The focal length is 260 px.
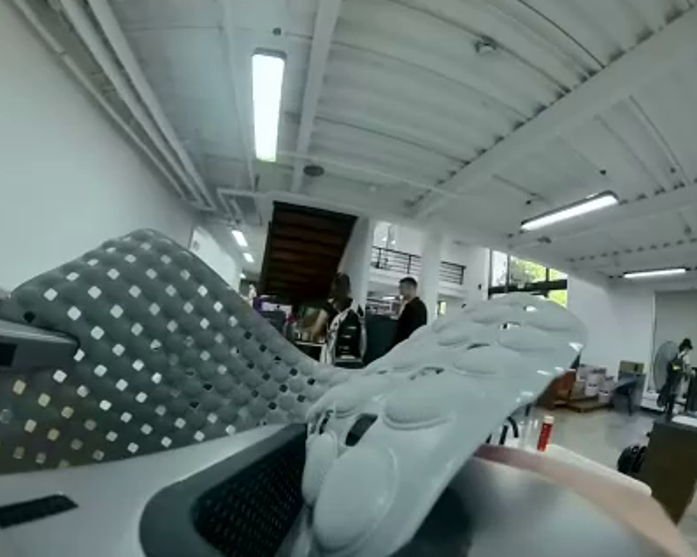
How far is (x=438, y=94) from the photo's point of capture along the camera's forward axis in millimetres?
1700

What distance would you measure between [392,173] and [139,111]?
2484 mm

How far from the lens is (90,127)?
131.1cm

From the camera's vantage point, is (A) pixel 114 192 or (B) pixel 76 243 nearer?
(B) pixel 76 243

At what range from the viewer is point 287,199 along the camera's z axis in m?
3.324

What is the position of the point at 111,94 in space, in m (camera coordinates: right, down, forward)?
(-1.721, -1.439, 1.317)

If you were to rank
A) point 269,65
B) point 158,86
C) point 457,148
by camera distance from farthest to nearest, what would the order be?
point 457,148 > point 158,86 > point 269,65

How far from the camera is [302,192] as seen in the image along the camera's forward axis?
324.7 cm

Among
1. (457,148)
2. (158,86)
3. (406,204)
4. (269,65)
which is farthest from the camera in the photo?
(406,204)

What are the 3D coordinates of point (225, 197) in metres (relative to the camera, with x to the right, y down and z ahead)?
(-1.609, -1.096, 3.238)

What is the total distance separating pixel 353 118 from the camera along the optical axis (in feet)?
6.814

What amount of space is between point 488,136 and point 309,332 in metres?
2.698

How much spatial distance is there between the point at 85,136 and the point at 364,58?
2.064 metres

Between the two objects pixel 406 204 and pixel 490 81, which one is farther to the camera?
pixel 406 204

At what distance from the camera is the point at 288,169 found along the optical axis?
302.1 centimetres

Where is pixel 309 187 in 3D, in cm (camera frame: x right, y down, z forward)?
(-47.3, -116.2, 326.6)

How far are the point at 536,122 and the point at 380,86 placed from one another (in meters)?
1.197

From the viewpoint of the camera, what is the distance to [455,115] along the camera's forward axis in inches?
74.31

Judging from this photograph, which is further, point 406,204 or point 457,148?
point 406,204

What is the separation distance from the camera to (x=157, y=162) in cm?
215.4

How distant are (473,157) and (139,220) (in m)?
3.451

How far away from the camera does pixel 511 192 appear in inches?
113.40

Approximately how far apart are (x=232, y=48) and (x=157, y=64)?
0.658 m
